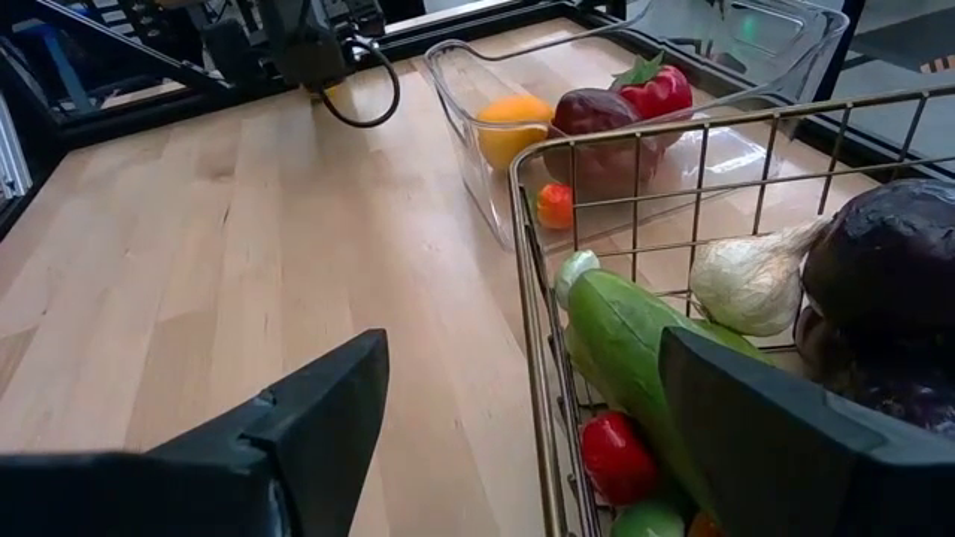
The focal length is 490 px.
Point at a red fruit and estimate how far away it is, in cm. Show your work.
Location: (618, 461)
Edge pixels: (590, 476), (642, 444)
Size in the image = sqrt((642 - 590)^2 + (476 - 444)^2) = 61 px
Actual size: about 2.3 cm
Depth = focal length * actual size / size in the image = 490 * 2.3 / 61 = 18.5 cm
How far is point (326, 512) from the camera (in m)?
0.07
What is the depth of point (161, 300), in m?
0.35
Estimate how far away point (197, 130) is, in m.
0.58
